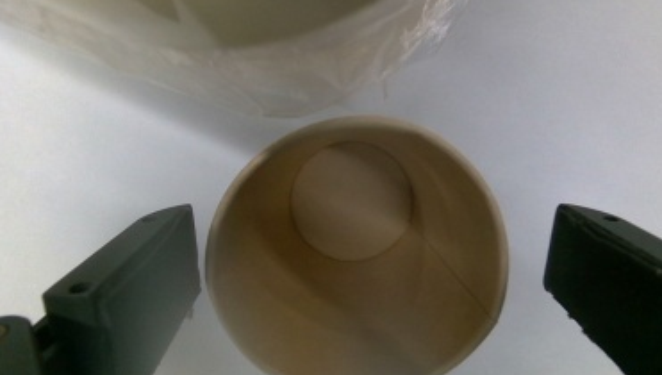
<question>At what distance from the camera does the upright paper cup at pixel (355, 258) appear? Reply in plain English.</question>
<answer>The distance between the lens and the upright paper cup at pixel (355, 258) is 175 millimetres.</answer>
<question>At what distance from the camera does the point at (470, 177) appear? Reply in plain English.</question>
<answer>The distance between the lens and the point at (470, 177) is 91 millimetres.</answer>
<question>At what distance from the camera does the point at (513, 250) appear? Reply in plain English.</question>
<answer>The distance between the lens and the point at (513, 250) is 176 millimetres.</answer>
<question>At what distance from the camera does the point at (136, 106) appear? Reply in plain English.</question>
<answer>The distance between the lens and the point at (136, 106) is 170 millimetres.</answer>
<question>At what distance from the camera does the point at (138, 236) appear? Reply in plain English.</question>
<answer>The distance between the lens and the point at (138, 236) is 75 millimetres.</answer>
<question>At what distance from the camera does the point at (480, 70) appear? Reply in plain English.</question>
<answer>The distance between the lens and the point at (480, 70) is 164 millimetres.</answer>
